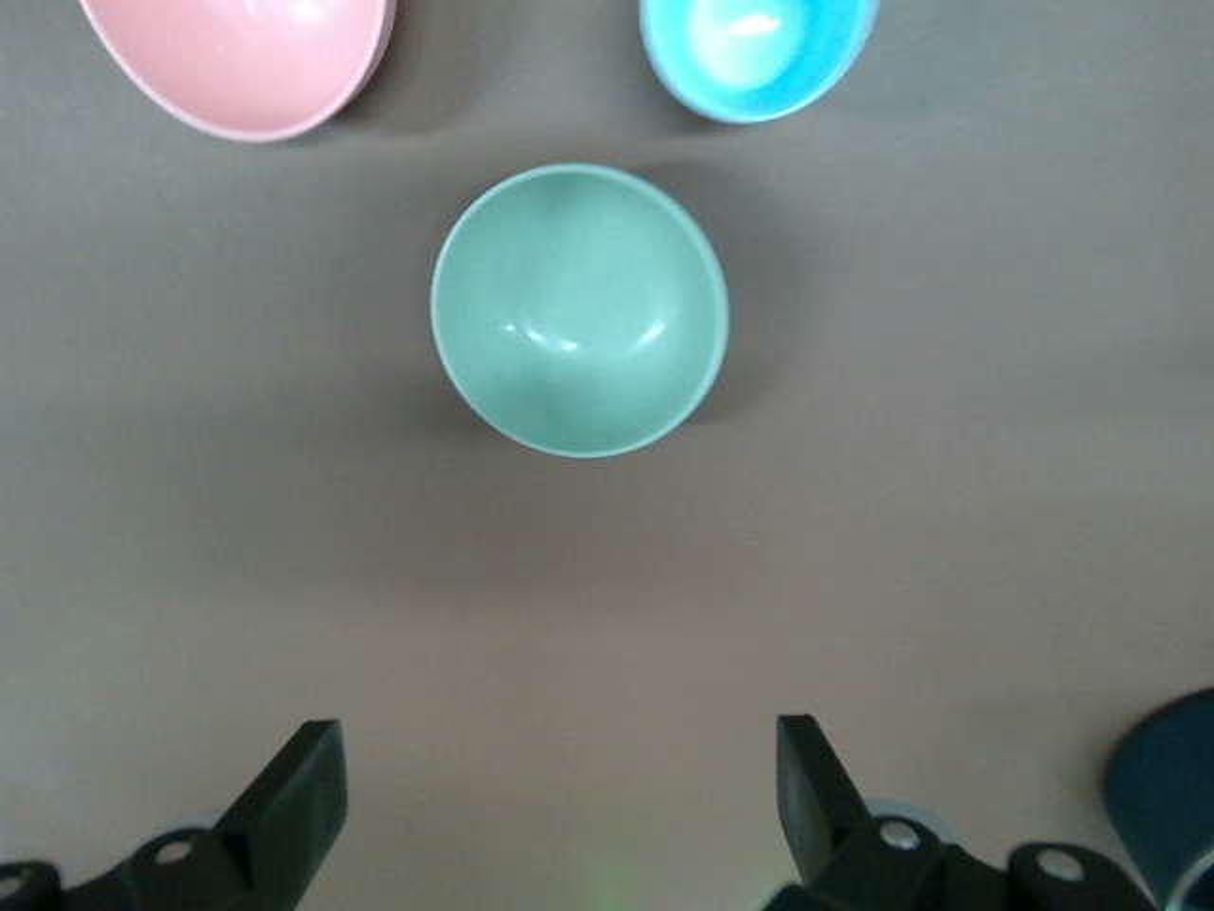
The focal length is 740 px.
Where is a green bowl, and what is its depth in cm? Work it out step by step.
Position in the image: (579, 308)
Endpoints: (433, 310), (727, 310)
Size in the image = 727 − 433 = 294 px
Actual size ≈ 13.4 cm
Distance = focal length × actual size / size in the image = 740 × 13.4 / 294 = 33.7 cm
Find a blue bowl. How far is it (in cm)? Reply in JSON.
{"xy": [744, 61], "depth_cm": 31.9}
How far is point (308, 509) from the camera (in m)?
0.457
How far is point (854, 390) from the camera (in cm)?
38.1
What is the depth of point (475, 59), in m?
0.339
